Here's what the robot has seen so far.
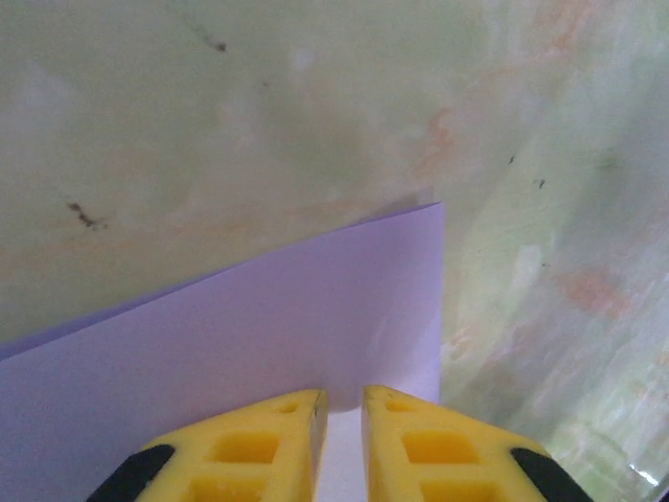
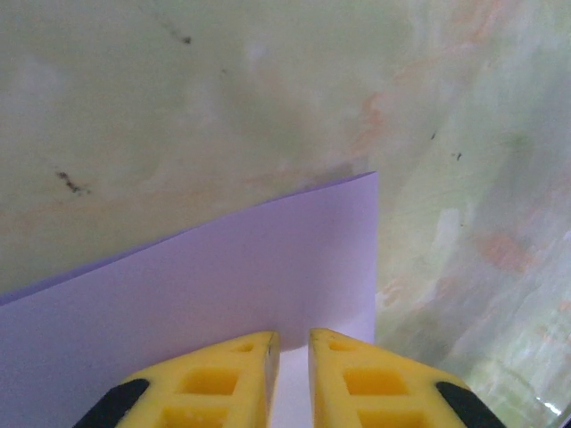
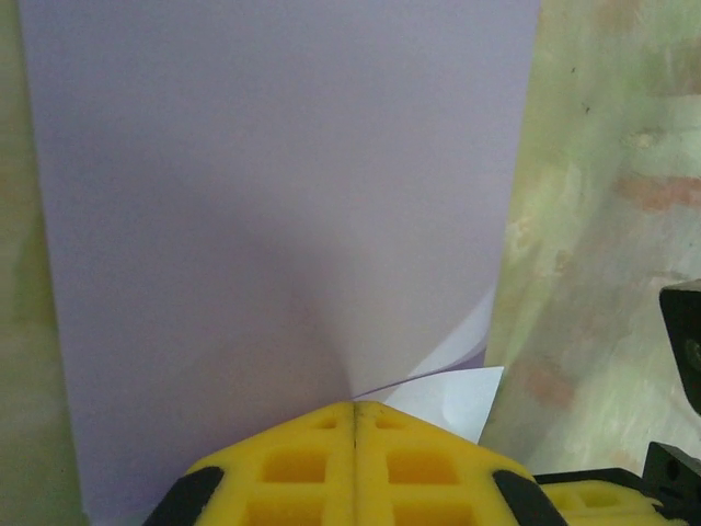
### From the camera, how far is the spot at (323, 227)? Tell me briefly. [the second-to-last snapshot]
8.9 centimetres from the camera.

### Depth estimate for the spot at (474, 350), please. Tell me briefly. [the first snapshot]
Depth: 12.0 centimetres.

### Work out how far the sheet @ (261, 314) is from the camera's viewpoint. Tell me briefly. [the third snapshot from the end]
7.6 centimetres.

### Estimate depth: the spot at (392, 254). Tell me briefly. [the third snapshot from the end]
Approximately 8.9 centimetres.

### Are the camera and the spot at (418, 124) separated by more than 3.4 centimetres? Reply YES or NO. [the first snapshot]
YES.

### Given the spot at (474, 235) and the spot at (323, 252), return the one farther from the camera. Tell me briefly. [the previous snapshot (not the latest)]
The spot at (474, 235) sits farther back.

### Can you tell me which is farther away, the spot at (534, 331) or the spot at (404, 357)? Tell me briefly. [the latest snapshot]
It's the spot at (534, 331).

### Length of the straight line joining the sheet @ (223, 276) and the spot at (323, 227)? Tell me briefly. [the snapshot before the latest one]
The distance is about 2.8 centimetres.

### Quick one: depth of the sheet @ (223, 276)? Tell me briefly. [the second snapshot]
Approximately 7.7 centimetres.

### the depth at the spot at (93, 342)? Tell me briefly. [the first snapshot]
About 6.2 centimetres.

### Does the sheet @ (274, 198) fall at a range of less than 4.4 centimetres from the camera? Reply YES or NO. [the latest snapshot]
NO.

